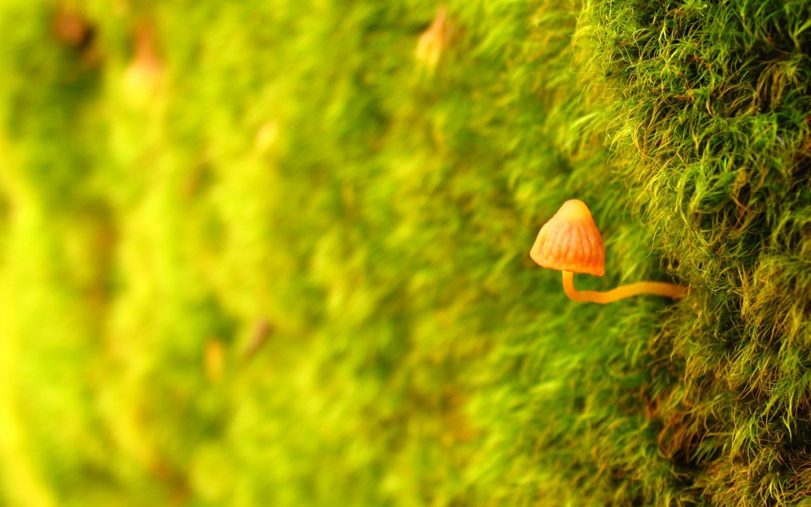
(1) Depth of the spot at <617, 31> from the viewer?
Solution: Approximately 4.2 inches.
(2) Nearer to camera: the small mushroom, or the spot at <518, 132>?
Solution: The small mushroom.
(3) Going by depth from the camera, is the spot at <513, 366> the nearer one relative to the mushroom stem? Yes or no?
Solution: No.
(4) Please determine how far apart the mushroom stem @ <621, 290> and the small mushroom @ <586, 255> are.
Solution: Approximately 0.5 inches.
